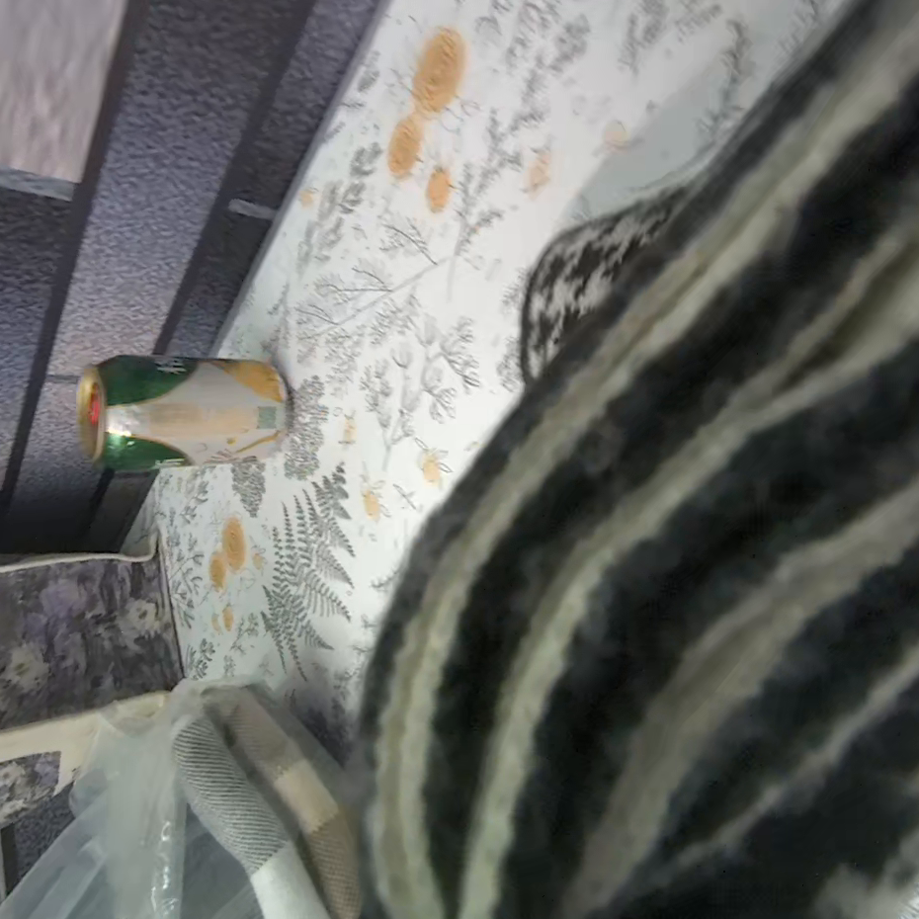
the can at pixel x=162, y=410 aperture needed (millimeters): 61
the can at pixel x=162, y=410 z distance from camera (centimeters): 38.9
